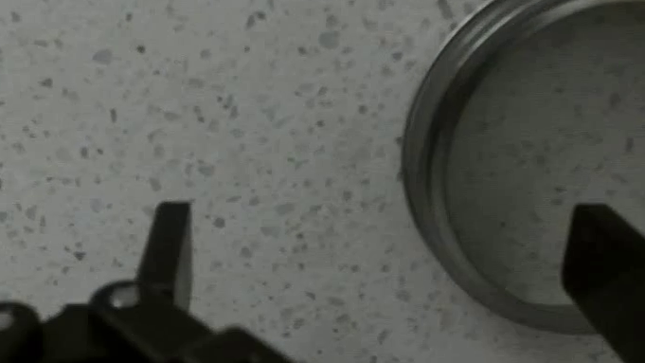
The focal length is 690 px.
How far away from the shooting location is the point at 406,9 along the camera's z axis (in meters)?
0.164

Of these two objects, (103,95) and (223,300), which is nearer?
(103,95)

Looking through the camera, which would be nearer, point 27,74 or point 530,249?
point 27,74

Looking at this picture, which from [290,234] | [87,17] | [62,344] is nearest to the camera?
[62,344]

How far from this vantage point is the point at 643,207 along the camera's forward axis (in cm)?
18.8

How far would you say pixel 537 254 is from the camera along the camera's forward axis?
0.625 feet

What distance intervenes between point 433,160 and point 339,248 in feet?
0.113

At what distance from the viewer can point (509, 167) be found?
181 millimetres

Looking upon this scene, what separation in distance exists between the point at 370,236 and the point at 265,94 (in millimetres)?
47

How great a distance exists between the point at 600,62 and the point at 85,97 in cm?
12.4

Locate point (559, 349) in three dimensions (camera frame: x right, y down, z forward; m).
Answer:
(0.064, 0.046, 0.202)

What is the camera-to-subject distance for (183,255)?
0.134m

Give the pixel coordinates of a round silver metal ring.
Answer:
(425, 160)

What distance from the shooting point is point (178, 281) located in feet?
0.424

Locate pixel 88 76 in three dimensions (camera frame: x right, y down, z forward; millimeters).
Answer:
(-56, -25, 162)

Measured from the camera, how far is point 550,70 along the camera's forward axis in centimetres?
17.2

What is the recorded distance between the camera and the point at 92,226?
0.176 metres

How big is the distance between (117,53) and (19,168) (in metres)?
0.040
